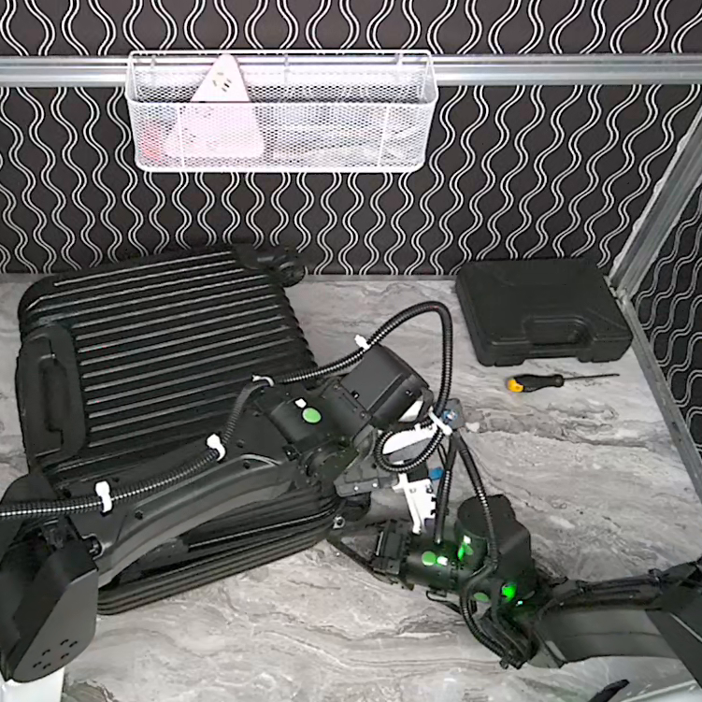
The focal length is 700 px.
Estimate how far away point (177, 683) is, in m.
0.817
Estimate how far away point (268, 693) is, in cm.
81.1
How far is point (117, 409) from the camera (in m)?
0.817
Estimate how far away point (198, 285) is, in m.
0.928
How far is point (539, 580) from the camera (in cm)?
72.1
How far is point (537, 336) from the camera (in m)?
1.086
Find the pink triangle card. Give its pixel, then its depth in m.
(221, 121), 0.875 m
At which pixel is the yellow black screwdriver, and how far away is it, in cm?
(522, 383), 106.3 cm
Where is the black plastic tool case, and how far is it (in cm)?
(557, 308), 109.8 cm
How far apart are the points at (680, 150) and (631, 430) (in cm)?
43.3
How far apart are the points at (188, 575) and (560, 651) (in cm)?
40.0
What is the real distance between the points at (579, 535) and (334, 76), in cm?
69.5
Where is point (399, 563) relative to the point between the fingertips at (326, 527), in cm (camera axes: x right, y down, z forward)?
7.0, 1.8, -8.0
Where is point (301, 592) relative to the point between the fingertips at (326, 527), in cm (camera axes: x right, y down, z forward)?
-2.7, 9.5, 5.2
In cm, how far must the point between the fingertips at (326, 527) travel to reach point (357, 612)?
12.9
